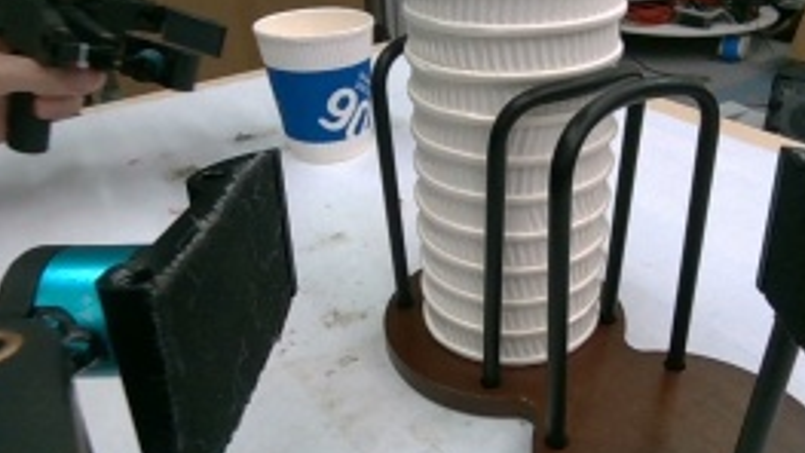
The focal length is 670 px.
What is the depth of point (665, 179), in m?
0.435
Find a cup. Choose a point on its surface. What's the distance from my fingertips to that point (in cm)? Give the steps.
Where the fingertips would meet: at (526, 264), depth ≈ 11.2 cm
Cup: at (313, 41), depth ≈ 41.7 cm
Forward = object depth − fingertip depth = 41.7 − 11.2 = 30.5 cm
Right of the fingertips ≈ -10.9 cm
Down from the fingertips ≈ -12.2 cm
Total distance = √(forward² + right² + down²) = √(30.5² + (-10.9)² + (-12.2)²) = 34.6 cm
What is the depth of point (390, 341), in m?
0.285
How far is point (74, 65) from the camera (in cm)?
35.7
